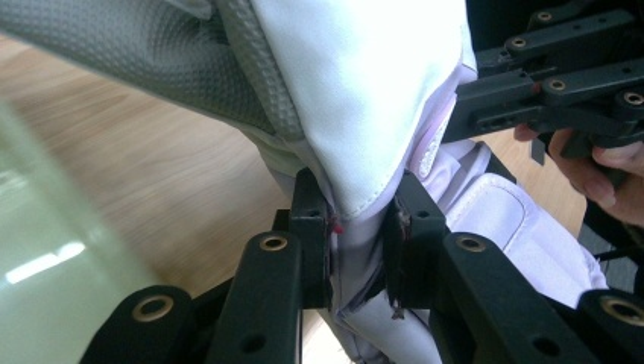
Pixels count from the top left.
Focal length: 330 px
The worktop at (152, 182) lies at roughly 23.4 cm from the camera.
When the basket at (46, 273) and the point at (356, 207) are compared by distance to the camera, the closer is the point at (356, 207).
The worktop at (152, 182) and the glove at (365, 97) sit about 20.8 cm from each other.
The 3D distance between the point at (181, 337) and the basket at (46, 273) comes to 19.2 cm.
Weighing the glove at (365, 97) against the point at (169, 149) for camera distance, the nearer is the glove at (365, 97).
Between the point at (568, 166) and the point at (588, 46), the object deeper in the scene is the point at (568, 166).
